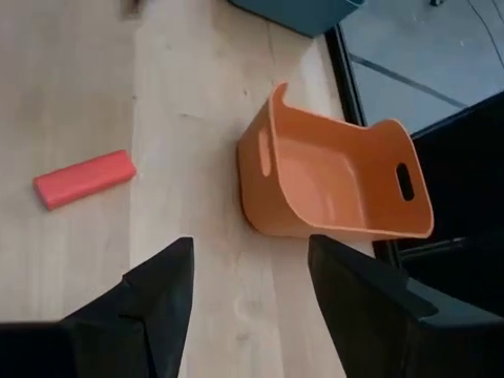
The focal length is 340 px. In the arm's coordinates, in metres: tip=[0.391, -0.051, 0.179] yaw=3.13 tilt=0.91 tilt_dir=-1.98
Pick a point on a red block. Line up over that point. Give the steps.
Red block: at (91, 176)
Where the gripper would land: (124, 309)
Gap right in the picture ≈ -0.042 m
Gap up in the picture ≈ 0.095 m
Picture right, in the arm's axes = (cos(yaw), sin(yaw)) = (cos(3.13), sin(3.13)) = (-1.000, 0.012)
Picture up, in the arm's axes = (-sin(yaw), cos(yaw)) = (-0.012, -1.000)
Move = gap right × picture right + gap up × picture up = -0.042 × (-1.000, 0.012) + 0.095 × (-0.012, -1.000) = (0.041, -0.096) m
New position = tip + move = (0.391, -0.051) + (0.041, -0.096) = (0.432, -0.147) m
Length of the move = √(0.041² + (-0.096)²) = 0.104 m
Lined up before the move (within 0.02 m)? 0.104 ≥ 0.02, so no
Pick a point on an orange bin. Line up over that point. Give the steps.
Orange bin: at (332, 179)
Where the gripper would land: (124, 309)
Gap right in the picture ≈ 0.234 m
Gap up in the picture ≈ 0.166 m
Picture right, in the arm's axes = (cos(yaw), sin(yaw)) = (cos(3.13), sin(3.13)) = (-1.000, 0.012)
Picture up, in the arm's axes = (-sin(yaw), cos(yaw)) = (-0.012, -1.000)
Move = gap right × picture right + gap up × picture up = 0.234 × (-1.000, 0.012) + 0.166 × (-0.012, -1.000) = (-0.236, -0.163) m
New position = tip + move = (0.391, -0.051) + (-0.236, -0.163) = (0.155, -0.214) m
Length of the move = √((-0.236)² + (-0.163)²) = 0.287 m
Lined up before the move (within 0.02 m)? 0.287 ≥ 0.02, so no
